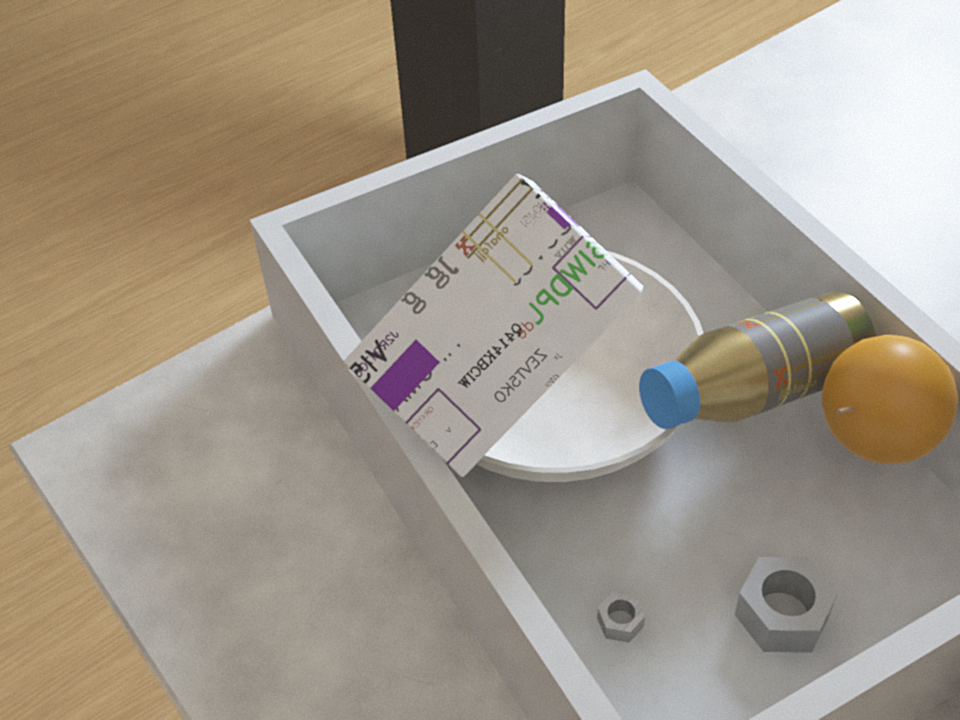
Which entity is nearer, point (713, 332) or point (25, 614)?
point (713, 332)

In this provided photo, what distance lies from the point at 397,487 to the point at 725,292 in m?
0.241

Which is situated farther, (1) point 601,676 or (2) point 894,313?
(2) point 894,313

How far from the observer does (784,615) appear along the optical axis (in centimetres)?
55.1

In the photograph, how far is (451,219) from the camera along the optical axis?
72.5 centimetres

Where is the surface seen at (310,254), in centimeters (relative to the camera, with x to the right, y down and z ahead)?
(-9.5, -5.9, 68.6)

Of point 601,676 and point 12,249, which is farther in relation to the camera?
point 12,249

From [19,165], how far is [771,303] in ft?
5.738

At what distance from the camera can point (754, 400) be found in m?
0.575

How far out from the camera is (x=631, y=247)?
2.443 ft

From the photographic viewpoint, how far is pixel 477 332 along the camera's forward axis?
53.6cm

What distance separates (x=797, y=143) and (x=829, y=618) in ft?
1.177

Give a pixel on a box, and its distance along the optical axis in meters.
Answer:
[493,324], 0.535 meters

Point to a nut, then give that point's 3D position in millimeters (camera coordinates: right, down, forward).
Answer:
(794, 584), at (148, 105, 573)

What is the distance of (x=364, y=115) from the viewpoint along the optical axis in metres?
2.182

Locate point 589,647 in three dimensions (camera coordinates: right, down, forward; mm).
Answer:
(51, 133, 567)

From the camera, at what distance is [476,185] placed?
0.717 m

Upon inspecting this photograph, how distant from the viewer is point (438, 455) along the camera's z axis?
554mm

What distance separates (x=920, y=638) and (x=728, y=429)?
0.185 metres
